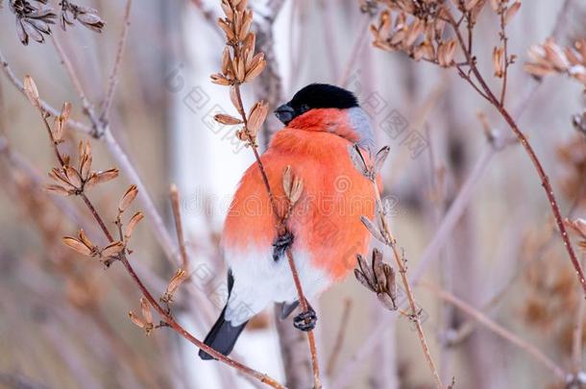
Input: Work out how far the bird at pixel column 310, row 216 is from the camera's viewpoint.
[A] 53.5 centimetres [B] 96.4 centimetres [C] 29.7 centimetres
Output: [A] 53.5 centimetres
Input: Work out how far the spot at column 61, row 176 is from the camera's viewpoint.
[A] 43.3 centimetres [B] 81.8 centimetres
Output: [A] 43.3 centimetres
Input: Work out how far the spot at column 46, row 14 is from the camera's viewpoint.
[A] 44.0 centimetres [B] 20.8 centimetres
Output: [A] 44.0 centimetres
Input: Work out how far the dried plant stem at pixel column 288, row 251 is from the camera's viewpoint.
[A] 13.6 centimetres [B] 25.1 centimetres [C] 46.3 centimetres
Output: [C] 46.3 centimetres
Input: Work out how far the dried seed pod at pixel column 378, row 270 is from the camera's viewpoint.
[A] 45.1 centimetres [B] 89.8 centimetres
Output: [A] 45.1 centimetres
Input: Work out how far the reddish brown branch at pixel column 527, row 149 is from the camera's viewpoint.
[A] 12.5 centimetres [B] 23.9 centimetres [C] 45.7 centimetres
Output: [C] 45.7 centimetres
